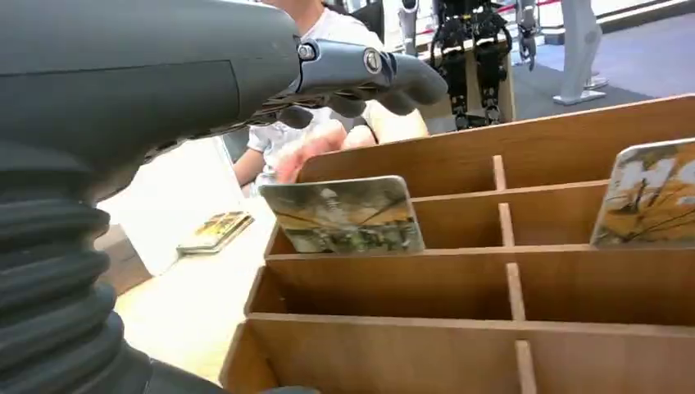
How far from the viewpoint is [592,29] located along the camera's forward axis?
190.3 centimetres

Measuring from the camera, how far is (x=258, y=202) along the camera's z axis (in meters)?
0.50

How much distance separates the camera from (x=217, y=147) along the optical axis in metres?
0.49

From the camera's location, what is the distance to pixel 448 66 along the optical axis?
1.52 metres
